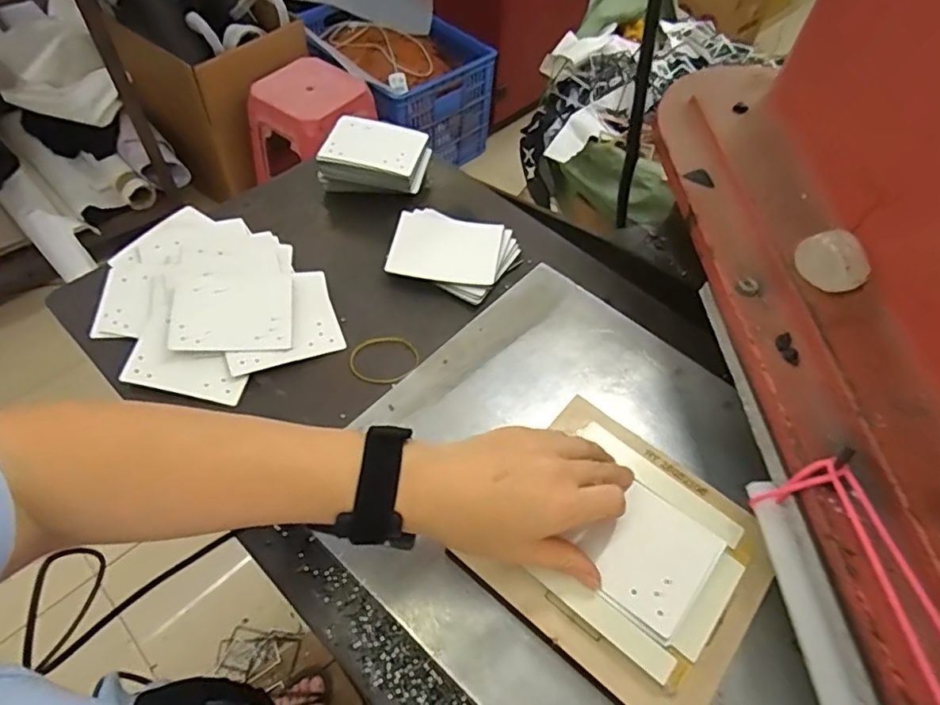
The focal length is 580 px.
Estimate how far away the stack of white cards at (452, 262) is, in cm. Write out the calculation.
Edge pixels: (396, 225), (515, 265)
Real size ≈ 12.8 cm
Apparent size = √((515 − 396)² + (265 − 225)²) = 126 px
Distance = focal length × real size / apparent size = 580 × 12.8 / 126 = 58.9 cm
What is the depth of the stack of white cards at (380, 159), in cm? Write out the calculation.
Edge pixels: (317, 152), (430, 157)
Real size ≈ 12.6 cm
Apparent size = √((430 − 317)² + (157 − 152)²) = 113 px
Distance = focal length × real size / apparent size = 580 × 12.6 / 113 = 64.7 cm
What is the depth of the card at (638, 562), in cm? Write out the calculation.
Edge pixels: (569, 536), (684, 618)
Real size ≈ 9.3 cm
Apparent size = √((684 − 569)² + (618 − 536)²) = 141 px
Distance = focal length × real size / apparent size = 580 × 9.3 / 141 = 38.3 cm
